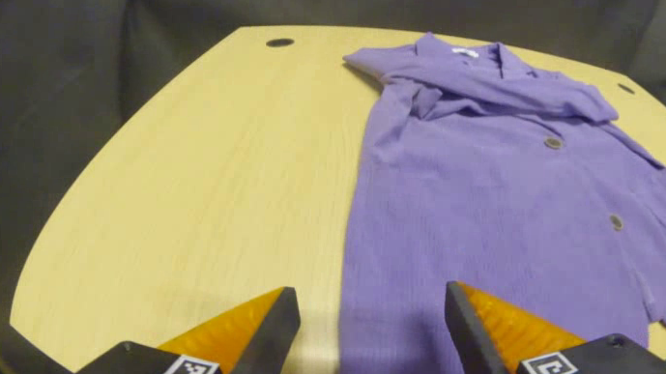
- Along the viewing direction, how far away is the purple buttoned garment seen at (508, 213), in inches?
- About 9.1 in.
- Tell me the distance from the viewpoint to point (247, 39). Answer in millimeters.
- About 619 mm.
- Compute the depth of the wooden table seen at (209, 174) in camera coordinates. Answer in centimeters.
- About 28.3 cm.
